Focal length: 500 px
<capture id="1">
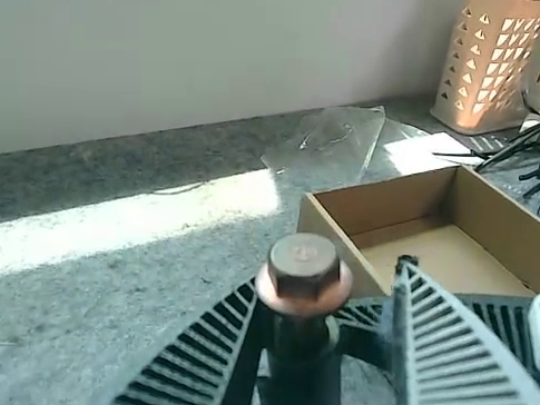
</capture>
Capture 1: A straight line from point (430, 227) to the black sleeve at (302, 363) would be 32.2 cm long.
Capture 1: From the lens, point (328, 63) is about 58.0 cm away.
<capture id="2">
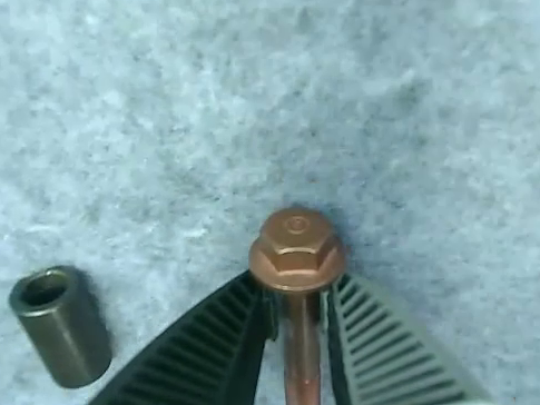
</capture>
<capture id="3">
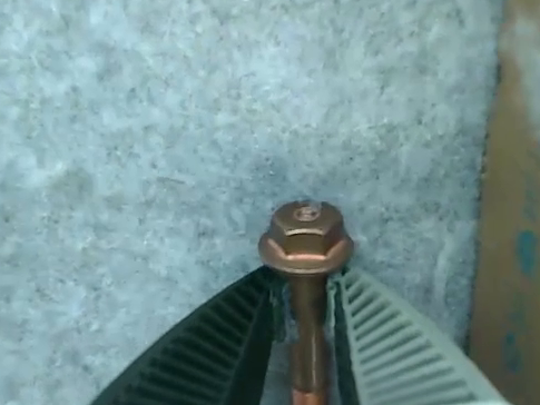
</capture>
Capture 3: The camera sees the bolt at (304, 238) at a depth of 9.9 cm.
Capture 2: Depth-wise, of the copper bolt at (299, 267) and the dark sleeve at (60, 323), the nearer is the copper bolt.
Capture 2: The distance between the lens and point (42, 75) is 10.5 cm.
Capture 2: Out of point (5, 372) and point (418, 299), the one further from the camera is point (5, 372).
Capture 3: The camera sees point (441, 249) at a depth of 11.6 cm.
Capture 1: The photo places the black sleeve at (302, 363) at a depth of 11.9 cm.
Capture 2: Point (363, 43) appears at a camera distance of 9.0 cm.
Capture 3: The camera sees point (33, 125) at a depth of 11.2 cm.
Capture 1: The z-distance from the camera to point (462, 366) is 8.7 cm.
